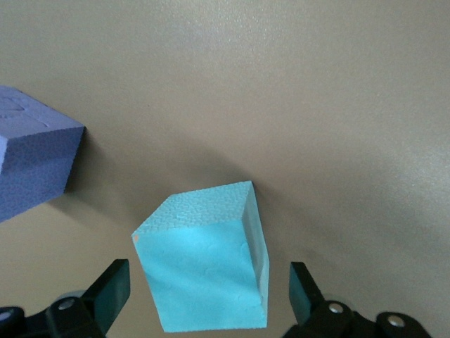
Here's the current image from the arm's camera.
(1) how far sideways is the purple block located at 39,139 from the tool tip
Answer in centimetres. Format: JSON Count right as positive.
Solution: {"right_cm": -9.9}
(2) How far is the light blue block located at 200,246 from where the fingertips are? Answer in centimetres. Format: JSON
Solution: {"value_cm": 4.1}
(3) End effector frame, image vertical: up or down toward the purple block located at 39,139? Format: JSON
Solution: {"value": "up"}
